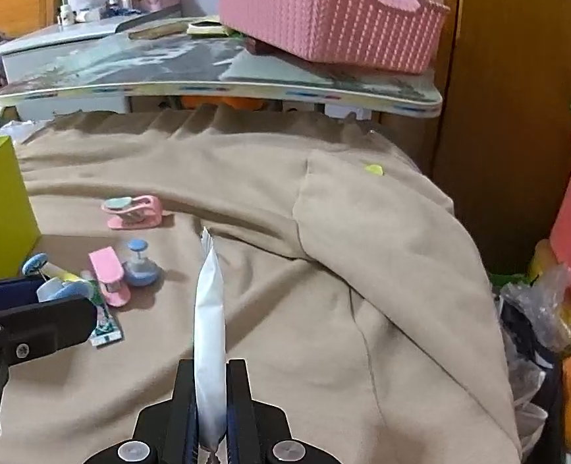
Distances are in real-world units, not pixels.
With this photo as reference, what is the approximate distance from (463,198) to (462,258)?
400 mm

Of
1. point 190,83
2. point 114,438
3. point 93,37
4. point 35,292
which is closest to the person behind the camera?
point 35,292

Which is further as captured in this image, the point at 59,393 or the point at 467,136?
the point at 467,136

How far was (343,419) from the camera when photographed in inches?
7.72

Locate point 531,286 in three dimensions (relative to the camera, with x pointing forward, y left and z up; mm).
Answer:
(558, -396, -75)

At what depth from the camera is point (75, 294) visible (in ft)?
0.44

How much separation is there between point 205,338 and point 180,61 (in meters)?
0.48

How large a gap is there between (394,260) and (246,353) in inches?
4.66

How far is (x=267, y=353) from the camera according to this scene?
0.751ft

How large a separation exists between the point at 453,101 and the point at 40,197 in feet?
1.86

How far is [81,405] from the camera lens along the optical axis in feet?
0.61

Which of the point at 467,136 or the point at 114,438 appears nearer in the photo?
the point at 114,438

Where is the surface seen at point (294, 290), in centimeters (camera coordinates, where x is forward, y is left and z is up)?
(27.1, -0.6, -3.9)

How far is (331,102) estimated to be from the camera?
0.41 m

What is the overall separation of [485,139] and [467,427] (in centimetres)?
51.0

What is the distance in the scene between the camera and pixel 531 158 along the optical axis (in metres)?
0.58

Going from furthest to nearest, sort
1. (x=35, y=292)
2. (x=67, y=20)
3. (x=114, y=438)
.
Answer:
(x=67, y=20)
(x=114, y=438)
(x=35, y=292)

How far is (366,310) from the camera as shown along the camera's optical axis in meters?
0.25

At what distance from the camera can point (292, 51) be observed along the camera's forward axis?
0.42 m

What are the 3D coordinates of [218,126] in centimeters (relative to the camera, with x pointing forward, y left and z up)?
(46.0, 7.5, 12.4)

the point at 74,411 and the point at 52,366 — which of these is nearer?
the point at 74,411

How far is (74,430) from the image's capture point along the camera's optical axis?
17.4cm

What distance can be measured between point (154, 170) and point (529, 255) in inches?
26.24
